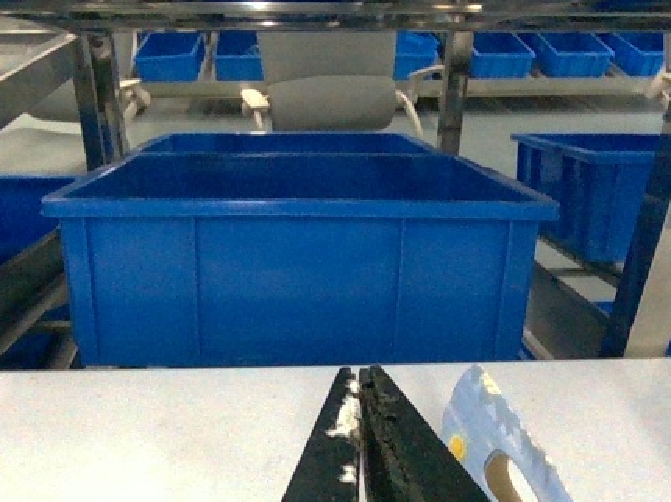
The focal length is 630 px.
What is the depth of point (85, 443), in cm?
45.7
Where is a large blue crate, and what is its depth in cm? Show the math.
Position in the image: (209, 259)
Edge pixels: (66, 260), (531, 260)
Apparent size = 531 − 66 = 465 px
True size ≈ 43.0 cm
Distance = focal length × true size / apparent size = 630 × 43.0 / 465 = 58.3 cm
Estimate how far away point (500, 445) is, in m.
0.269
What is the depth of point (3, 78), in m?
0.812
